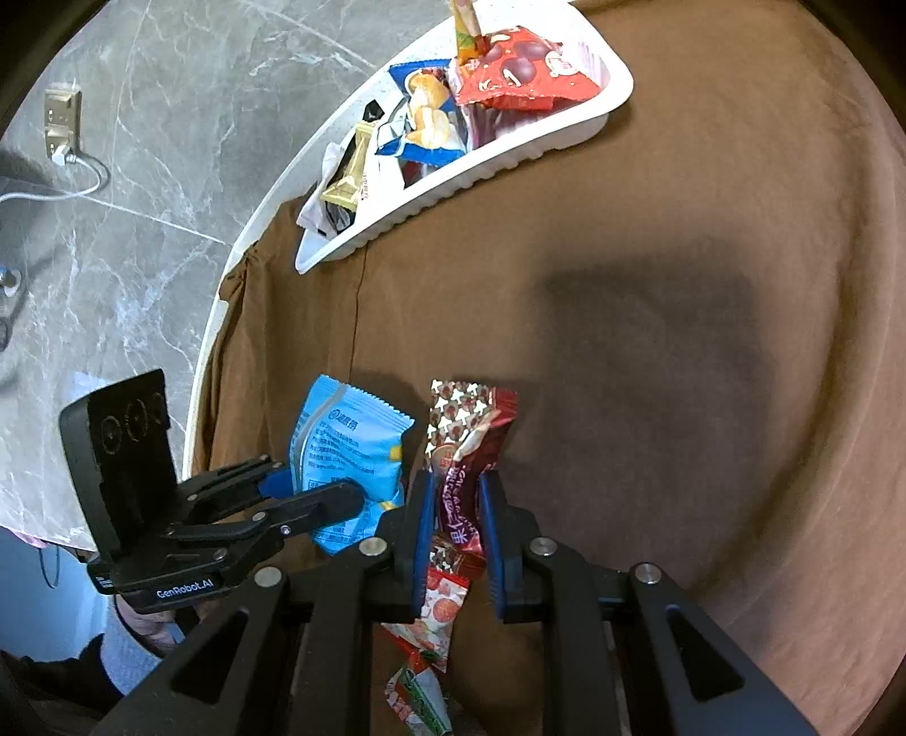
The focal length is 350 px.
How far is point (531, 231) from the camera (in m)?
0.14
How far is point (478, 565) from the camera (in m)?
0.12
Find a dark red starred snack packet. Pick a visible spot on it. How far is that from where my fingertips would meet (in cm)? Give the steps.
Where the fingertips would meet: at (458, 485), depth ≈ 12.9 cm
Dark red starred snack packet: at (470, 418), depth ≈ 11.7 cm
Forward = object depth - fingertip depth = 11.7 - 12.9 = -1.2 cm
Right of the fingertips ≈ 0.4 cm
Down from the fingertips ≈ -2.7 cm
Distance = √(forward² + right² + down²) = √((-1.2)² + 0.4² + (-2.7)²) = 3.0 cm
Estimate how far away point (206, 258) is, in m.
0.49
